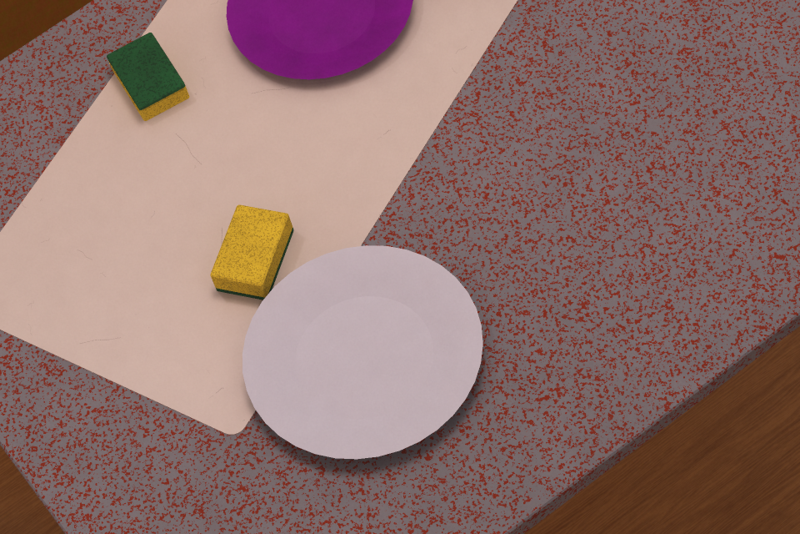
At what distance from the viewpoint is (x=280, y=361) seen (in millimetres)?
2526

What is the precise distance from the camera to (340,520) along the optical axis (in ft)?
7.959

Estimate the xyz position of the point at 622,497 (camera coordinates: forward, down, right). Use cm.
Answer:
(333.6, 33.8, 32.5)

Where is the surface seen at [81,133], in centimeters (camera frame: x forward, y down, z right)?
(274.1, -16.0, -38.4)

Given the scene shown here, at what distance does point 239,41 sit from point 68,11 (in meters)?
0.495

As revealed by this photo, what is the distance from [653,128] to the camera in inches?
103.42

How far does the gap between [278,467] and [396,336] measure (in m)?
0.198

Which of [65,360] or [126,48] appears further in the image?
[126,48]

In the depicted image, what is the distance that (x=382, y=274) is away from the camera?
2.562 m

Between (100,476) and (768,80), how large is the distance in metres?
0.888

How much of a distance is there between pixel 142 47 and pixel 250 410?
511mm

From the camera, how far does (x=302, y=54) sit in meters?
2.747

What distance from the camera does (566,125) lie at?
8.683 feet

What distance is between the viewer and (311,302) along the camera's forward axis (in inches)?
100.77

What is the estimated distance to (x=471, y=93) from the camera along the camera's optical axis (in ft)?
8.827
